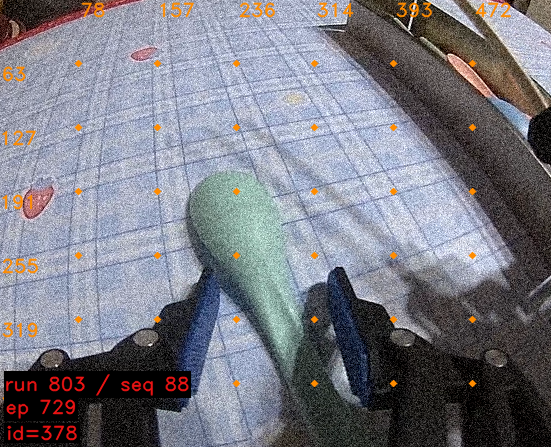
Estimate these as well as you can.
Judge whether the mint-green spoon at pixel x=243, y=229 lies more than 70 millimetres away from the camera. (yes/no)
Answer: Yes.
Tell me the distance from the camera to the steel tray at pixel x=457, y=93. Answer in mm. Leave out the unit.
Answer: 166
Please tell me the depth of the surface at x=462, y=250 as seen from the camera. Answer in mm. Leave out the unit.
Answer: 142
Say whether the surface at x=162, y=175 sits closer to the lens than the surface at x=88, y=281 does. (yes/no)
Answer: No.
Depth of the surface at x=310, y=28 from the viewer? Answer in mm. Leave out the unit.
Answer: 264
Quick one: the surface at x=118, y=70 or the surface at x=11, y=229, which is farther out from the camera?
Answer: surface at x=118, y=70
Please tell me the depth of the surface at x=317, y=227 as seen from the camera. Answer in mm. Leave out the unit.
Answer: 148
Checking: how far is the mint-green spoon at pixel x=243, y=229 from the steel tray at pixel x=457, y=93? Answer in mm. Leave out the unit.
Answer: 156
